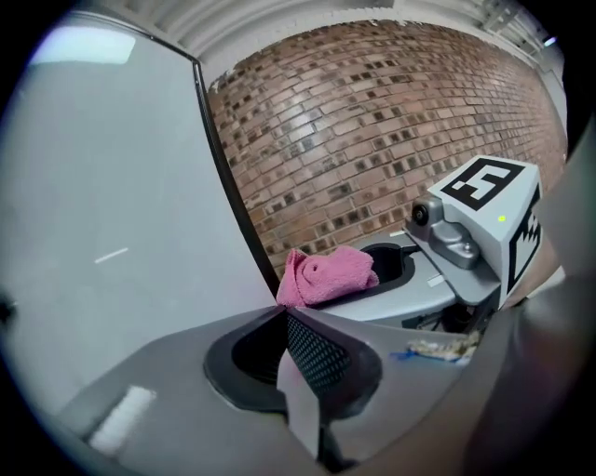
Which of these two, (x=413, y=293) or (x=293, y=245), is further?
(x=293, y=245)

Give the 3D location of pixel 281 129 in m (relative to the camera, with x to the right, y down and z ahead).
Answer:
(-0.088, -0.474, 0.528)

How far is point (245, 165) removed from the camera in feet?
1.946

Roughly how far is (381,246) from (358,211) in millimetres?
482

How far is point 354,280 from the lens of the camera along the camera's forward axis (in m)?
0.080

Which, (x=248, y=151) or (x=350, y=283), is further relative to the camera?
(x=248, y=151)

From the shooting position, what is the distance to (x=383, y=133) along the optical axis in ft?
1.516

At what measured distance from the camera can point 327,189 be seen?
22.17 inches

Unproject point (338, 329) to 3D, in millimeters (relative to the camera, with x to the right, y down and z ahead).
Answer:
(21, 52, 70)

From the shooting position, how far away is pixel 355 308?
0.268 ft

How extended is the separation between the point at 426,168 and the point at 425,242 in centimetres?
64.5

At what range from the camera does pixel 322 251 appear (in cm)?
62.7

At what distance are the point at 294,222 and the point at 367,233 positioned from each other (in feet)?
1.055

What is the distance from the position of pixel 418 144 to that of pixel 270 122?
665 millimetres

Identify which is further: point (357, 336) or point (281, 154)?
point (281, 154)

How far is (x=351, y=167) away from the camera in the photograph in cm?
52.5

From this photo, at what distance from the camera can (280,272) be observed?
685mm

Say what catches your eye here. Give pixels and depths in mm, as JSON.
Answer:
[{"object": "cloth", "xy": [325, 275], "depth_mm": 88}]
